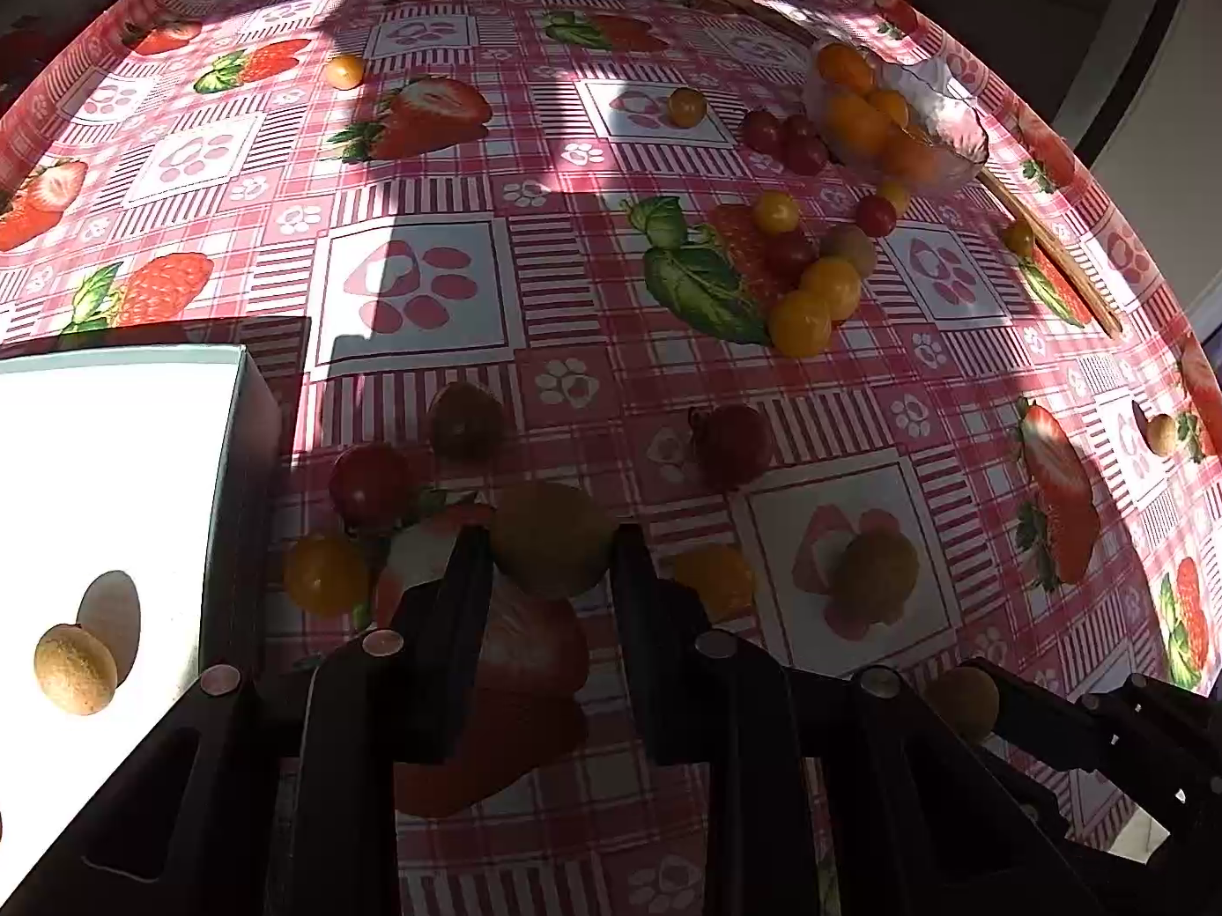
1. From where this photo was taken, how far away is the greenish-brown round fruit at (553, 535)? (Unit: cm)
About 11.2 cm.
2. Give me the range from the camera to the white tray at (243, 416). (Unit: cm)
Maybe 12.3 cm.
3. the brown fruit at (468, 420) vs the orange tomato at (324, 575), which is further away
Farther: the brown fruit
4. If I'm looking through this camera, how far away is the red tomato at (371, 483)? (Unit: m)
It's about 0.131 m away.
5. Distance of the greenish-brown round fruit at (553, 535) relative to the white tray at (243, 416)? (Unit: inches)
It comes to 3.3 in.
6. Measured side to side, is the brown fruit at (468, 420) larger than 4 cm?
No.
